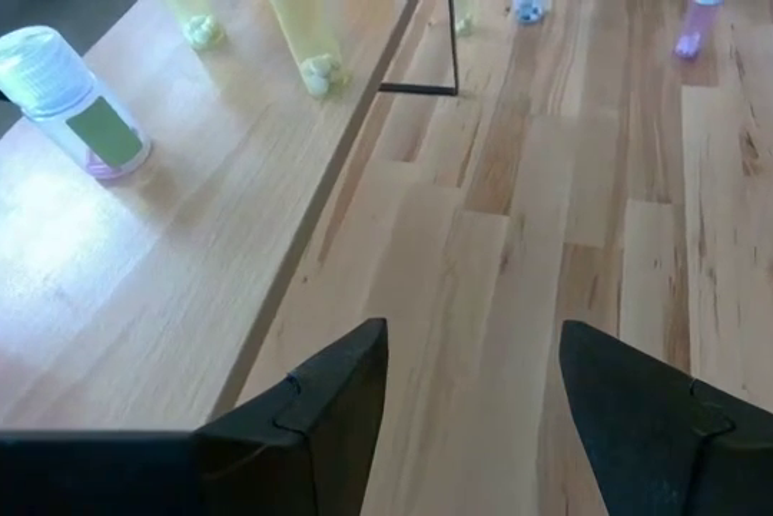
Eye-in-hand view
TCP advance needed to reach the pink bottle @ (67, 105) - 10.6 cm
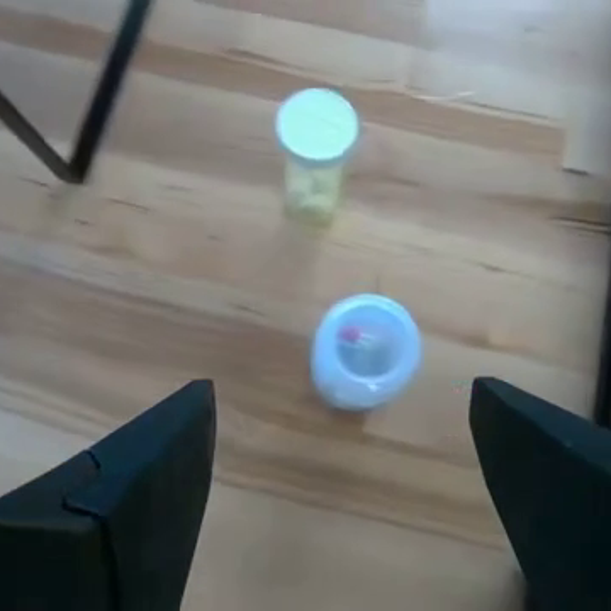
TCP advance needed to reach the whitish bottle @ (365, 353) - 5.5 cm
